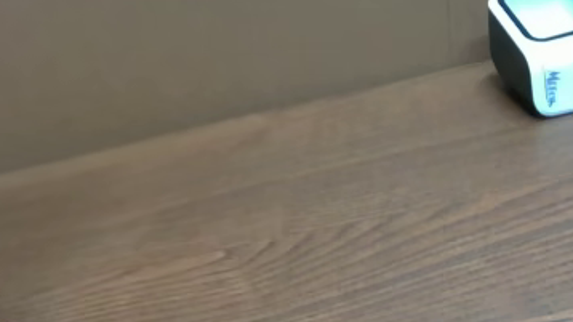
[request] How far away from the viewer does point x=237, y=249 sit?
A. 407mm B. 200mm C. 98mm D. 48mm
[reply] A
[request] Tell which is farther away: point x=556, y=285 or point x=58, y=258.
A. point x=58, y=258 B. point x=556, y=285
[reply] A
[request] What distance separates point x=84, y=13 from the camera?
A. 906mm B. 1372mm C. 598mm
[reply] C
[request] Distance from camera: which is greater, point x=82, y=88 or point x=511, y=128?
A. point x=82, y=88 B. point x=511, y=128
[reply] A
